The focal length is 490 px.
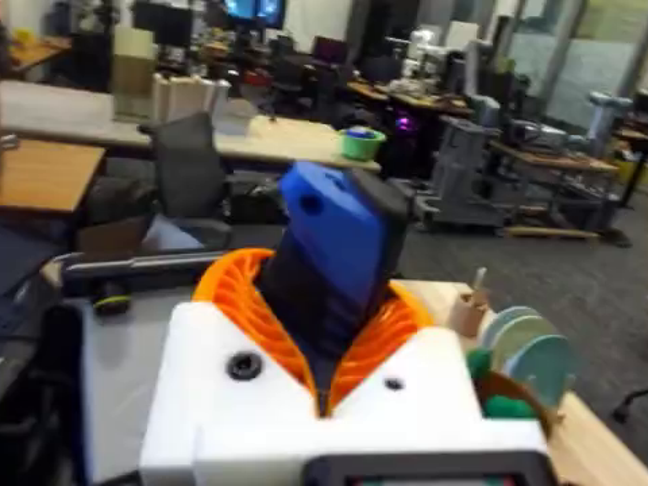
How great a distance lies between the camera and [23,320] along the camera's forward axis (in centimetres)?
65.9

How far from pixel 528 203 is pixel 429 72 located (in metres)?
1.73

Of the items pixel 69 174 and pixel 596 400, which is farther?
pixel 596 400

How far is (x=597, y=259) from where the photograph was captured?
13.723ft

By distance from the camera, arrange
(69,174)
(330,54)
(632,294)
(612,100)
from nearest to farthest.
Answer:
1. (69,174)
2. (632,294)
3. (612,100)
4. (330,54)

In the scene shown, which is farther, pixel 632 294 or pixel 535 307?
pixel 632 294

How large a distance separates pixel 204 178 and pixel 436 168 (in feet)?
9.05

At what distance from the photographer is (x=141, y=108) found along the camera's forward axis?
2.35m

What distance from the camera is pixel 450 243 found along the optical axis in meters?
3.86

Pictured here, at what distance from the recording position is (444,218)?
3.94 meters

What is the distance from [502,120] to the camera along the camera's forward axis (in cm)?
425.5

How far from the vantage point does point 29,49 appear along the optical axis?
13.677 feet

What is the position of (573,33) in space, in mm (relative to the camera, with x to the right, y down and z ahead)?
(3003, -2539, 5971)

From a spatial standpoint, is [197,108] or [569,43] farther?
[569,43]

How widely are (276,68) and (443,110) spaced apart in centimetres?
230.0

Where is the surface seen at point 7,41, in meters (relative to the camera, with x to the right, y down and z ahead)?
(-1.837, -1.173, 2.809)

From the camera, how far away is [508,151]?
406.8 cm

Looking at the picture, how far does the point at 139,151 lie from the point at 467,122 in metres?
2.94

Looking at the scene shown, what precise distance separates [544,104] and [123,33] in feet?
17.52

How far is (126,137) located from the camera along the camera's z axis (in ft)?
6.77

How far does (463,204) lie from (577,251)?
1096 millimetres

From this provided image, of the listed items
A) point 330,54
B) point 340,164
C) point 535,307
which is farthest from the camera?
point 330,54

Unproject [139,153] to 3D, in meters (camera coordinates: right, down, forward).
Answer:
(-0.772, -0.377, 2.049)
